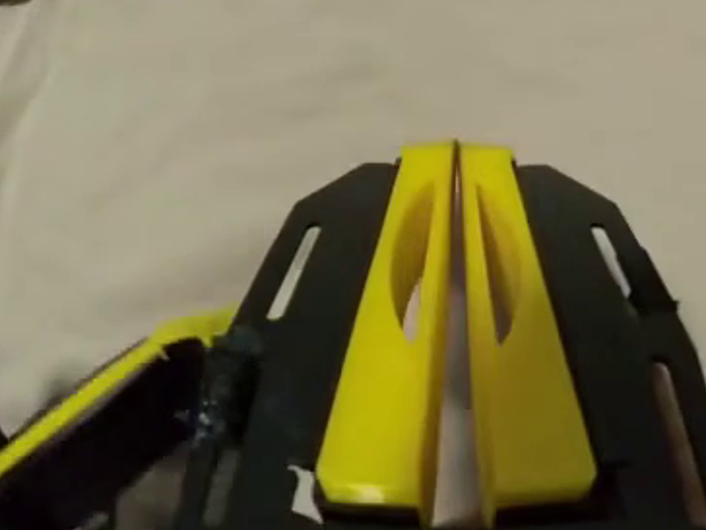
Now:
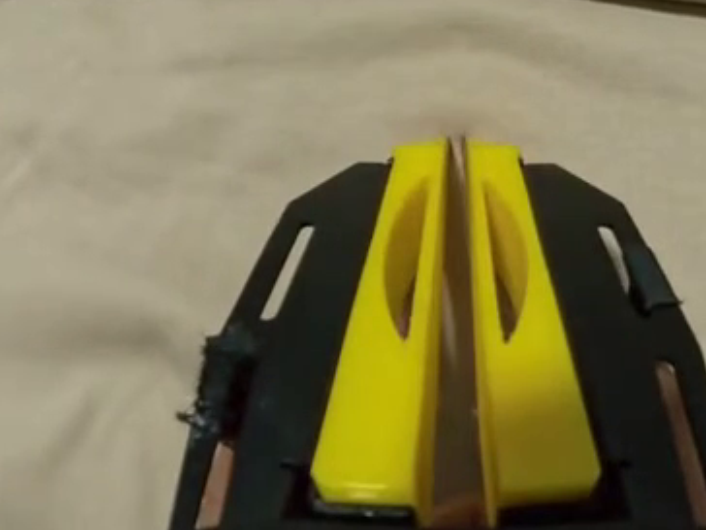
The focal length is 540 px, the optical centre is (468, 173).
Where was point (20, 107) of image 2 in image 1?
[132, 84]
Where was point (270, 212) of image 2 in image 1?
[446, 110]
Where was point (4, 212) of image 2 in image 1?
[153, 181]
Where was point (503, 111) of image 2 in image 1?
[609, 3]
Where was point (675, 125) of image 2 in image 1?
out of view
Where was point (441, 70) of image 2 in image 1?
out of view
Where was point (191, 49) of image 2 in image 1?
out of view
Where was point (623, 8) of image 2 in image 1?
out of view
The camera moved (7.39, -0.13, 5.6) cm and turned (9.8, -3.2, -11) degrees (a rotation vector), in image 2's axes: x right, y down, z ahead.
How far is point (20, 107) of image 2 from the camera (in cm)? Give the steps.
In image 1: (132, 84)
Lens distortion: too large to triangulate
Estimated depth ≈ 22.8 cm
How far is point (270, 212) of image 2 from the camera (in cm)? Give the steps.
In image 1: (446, 110)
Lens distortion: too large to triangulate
Estimated depth ≈ 18.1 cm
